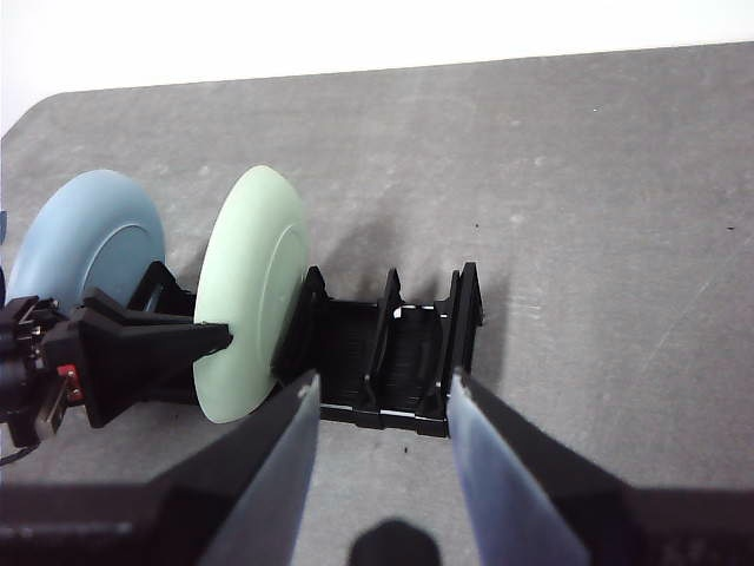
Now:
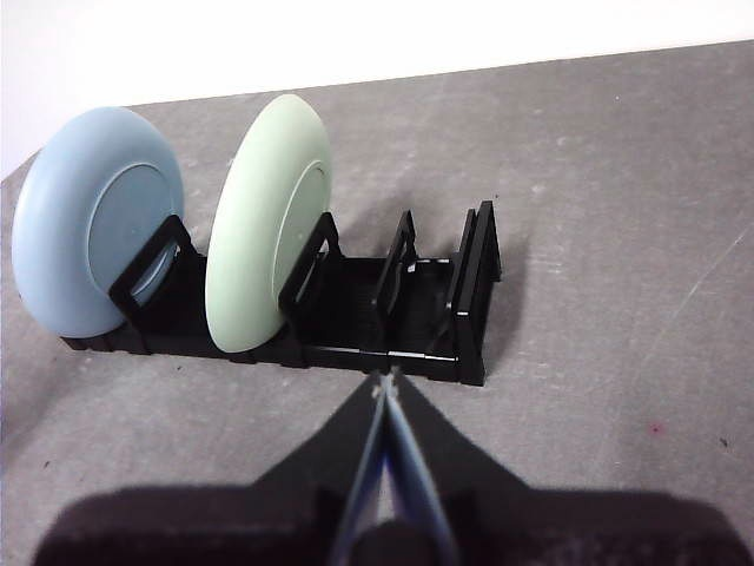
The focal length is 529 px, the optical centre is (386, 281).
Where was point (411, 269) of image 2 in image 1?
[397, 315]
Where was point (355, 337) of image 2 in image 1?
[346, 392]
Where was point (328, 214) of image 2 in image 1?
[313, 268]
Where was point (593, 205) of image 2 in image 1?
[570, 241]
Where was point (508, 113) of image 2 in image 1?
[486, 124]
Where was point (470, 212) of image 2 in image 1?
[455, 274]
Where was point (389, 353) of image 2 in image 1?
[381, 411]
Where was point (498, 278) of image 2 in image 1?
[481, 323]
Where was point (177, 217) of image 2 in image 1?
[160, 263]
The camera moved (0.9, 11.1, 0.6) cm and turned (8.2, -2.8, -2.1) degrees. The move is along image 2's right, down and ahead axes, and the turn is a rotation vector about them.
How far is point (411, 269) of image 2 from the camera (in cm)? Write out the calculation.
Match in image 1: (397, 315)
Lens distortion: small
Corrected for the turn = (397, 315) rotated by (-8.2, 2.8, 2.1) degrees = (421, 393)
Disparity in y = 393 - 269 = 124 px
Pixels from centre = 393 - 281 = 112 px
Depth = (focal length * move down - pixels from centre * move ahead) / disparity = (529 * 11.1 - 112 * 0.6) / 124 = (5871.9 - 67.2) / 124 = 5804.7 / 124 = 46.8 cm
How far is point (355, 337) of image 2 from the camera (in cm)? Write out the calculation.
Match in image 1: (346, 392)
Lens distortion: small
Corrected for the turn = (346, 392) rotated by (-8.2, 2.8, 2.1) degrees = (365, 472)
Disparity in y = 472 - 337 = 135 px
Pixels from centre = 472 - 281 = 191 px
Depth = (focal length * move down - pixels from centre * move ahead) / disparity = (529 * 11.1 - 191 * 0.6) / 135 = (5871.9 - 114.6) / 135 = 5757.3 / 135 = 42.6 cm
